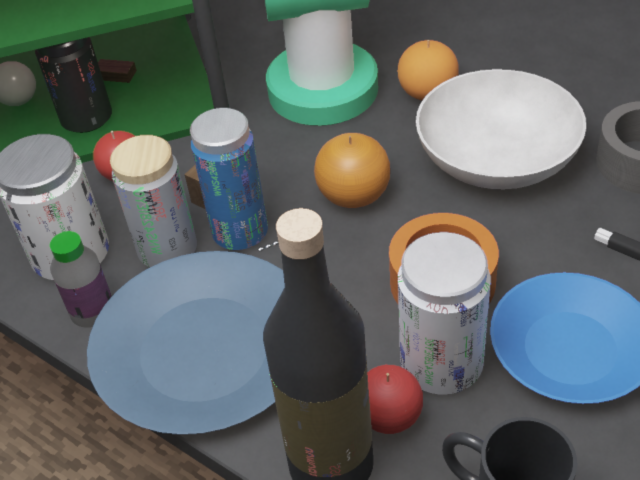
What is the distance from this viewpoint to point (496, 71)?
1106 mm

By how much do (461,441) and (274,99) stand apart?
22.05 inches

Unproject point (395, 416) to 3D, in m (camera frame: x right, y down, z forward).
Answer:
(0.065, 0.153, 0.805)

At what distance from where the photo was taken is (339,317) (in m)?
0.66

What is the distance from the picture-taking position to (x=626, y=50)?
47.41 inches

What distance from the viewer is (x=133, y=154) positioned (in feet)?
3.02

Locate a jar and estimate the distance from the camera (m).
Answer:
(229, 178), 0.931 m

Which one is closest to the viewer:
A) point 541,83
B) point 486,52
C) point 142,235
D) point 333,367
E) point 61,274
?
point 333,367

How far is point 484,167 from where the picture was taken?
1.07 metres

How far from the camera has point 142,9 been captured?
3.378 feet

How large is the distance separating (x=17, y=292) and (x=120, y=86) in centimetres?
34.4

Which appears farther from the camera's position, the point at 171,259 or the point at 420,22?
the point at 420,22

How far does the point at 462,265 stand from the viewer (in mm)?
781

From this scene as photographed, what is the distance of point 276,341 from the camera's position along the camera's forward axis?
67.1 cm

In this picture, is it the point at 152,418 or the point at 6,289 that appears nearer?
the point at 152,418

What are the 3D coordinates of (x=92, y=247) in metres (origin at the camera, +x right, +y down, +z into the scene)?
(-0.241, 0.008, 0.987)

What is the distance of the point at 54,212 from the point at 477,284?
1.410 feet

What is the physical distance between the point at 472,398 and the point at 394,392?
95 mm
